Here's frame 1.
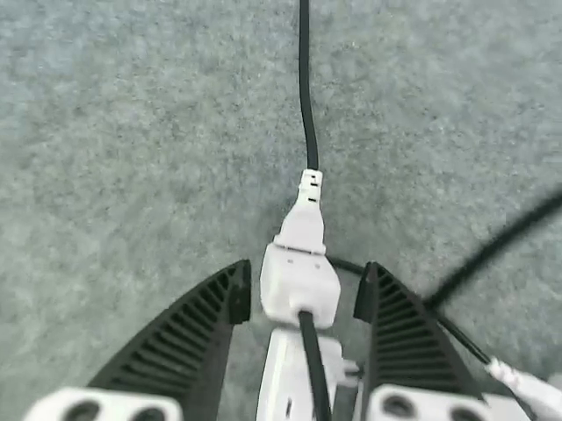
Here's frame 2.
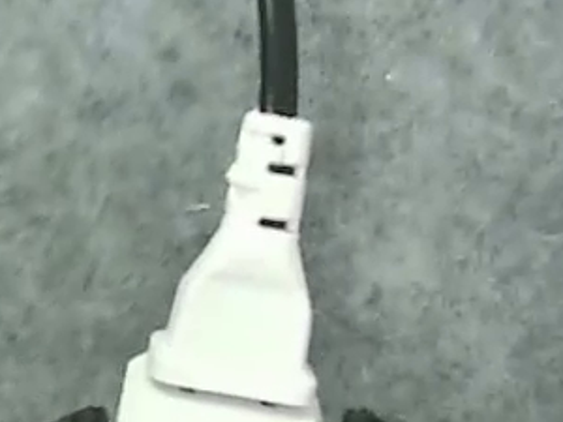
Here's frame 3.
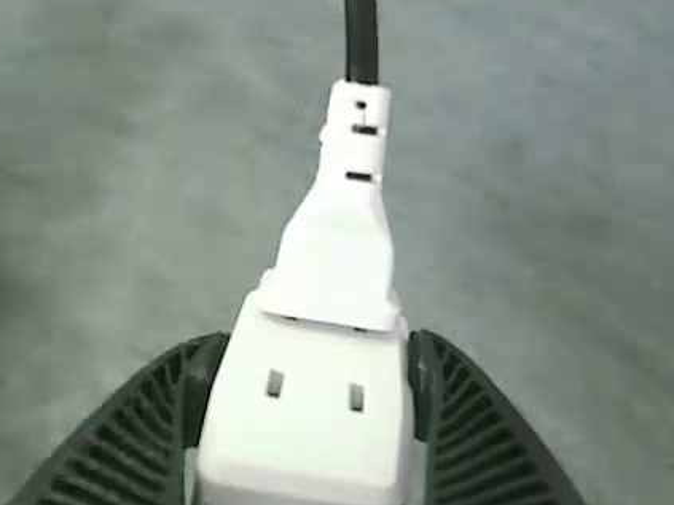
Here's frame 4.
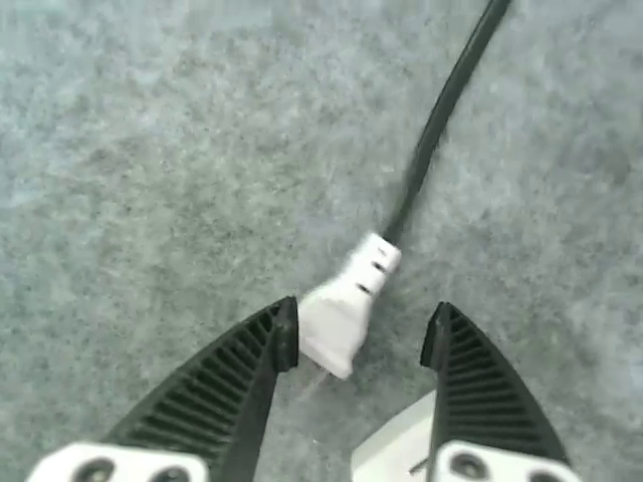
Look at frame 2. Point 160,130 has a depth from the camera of 14.3 cm.
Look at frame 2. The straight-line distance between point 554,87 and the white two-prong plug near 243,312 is 7.4 cm.
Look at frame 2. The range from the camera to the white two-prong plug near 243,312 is 11.7 cm.
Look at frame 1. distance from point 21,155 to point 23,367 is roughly 9.8 cm
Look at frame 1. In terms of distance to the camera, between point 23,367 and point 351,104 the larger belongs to point 351,104.
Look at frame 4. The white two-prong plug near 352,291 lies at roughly 12.7 cm from the camera.
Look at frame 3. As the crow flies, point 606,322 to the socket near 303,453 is 26.0 cm.
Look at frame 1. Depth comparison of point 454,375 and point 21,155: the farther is point 21,155.
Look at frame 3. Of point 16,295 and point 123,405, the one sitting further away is point 16,295.
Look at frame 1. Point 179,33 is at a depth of 21.9 cm.
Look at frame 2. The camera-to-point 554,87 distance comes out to 15.7 cm.
